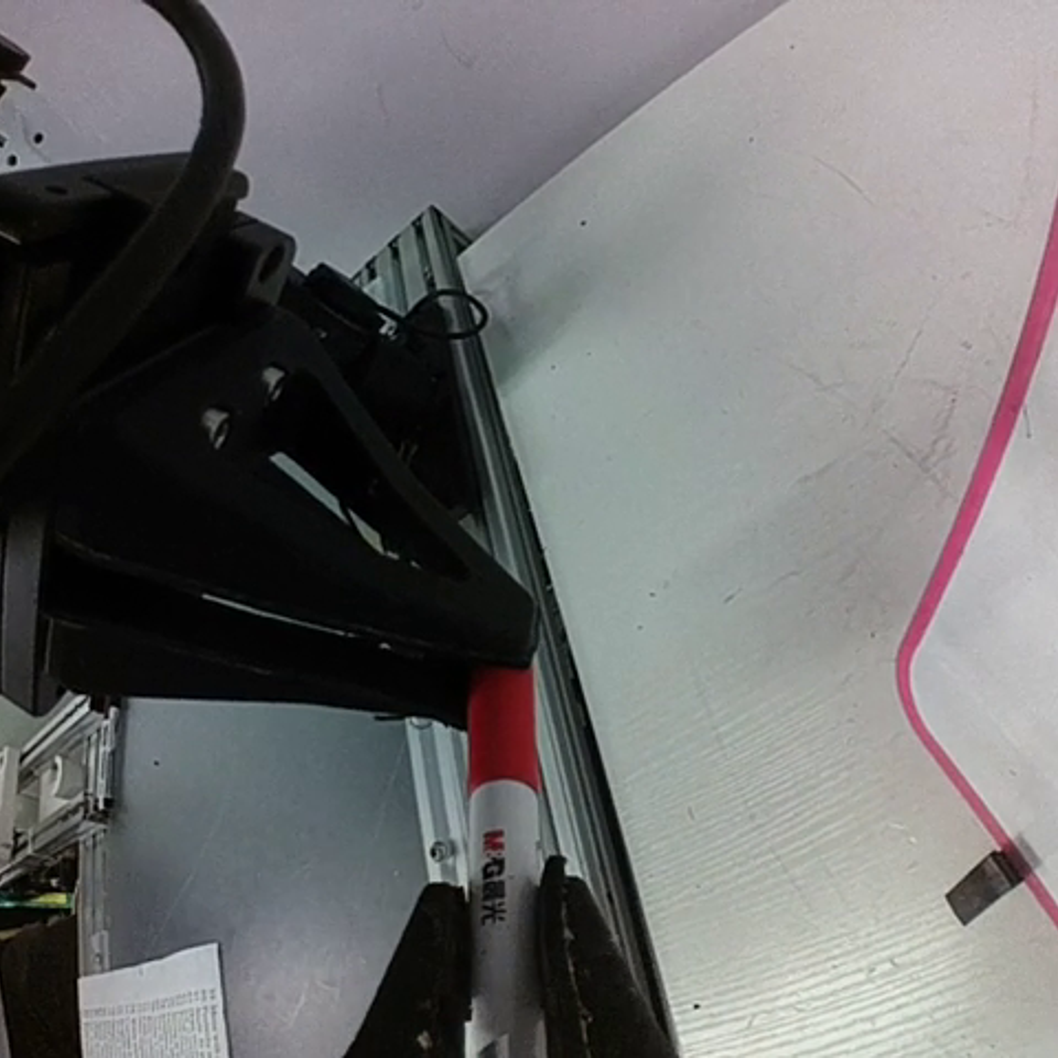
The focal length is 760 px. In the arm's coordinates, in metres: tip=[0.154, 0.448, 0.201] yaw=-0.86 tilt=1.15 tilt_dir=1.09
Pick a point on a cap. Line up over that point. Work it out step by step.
Cap: at (501, 717)
Spot straight below the gripper: (517, 909)
Gap right in the picture ≈ -0.011 m
Gap up in the picture ≈ 0.032 m
Picture right, in the arm's axes = (cos(yaw), sin(yaw)) = (cos(-0.86), sin(-0.86)) = (0.652, -0.758)
Picture up, in the arm's axes = (-sin(yaw), cos(yaw)) = (0.758, 0.652)
Move = gap right × picture right + gap up × picture up = -0.011 × (0.652, -0.758) + 0.032 × (0.758, 0.652) = (0.017, 0.029) m
New position = tip + move = (0.154, 0.448) + (0.017, 0.029) = (0.171, 0.477) m
Length of the move = √(0.017² + 0.029²) = 0.034 m
Lined up already (within 0.02 m)? 0.034 ≥ 0.02, so no
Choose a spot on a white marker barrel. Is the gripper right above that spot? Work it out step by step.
White marker barrel: at (501, 849)
Spot straight below the gripper: (517, 909)
Gap right in the picture ≈ -0.002 m
Gap up in the picture ≈ 0.008 m
Picture right, in the arm's axes = (cos(yaw), sin(yaw)) = (cos(-0.86), sin(-0.86)) = (0.652, -0.758)
Picture up, in the arm's axes = (-sin(yaw), cos(yaw)) = (0.758, 0.652)
Move = gap right × picture right + gap up × picture up = -0.002 × (0.652, -0.758) + 0.008 × (0.758, 0.652) = (0.005, 0.007) m
New position = tip + move = (0.154, 0.448) + (0.005, 0.007) = (0.159, 0.455) m
Length of the move = √(0.005² + 0.007²) = 0.009 m
Lined up (within 0.02 m)? 0.009 < 0.02, so yes
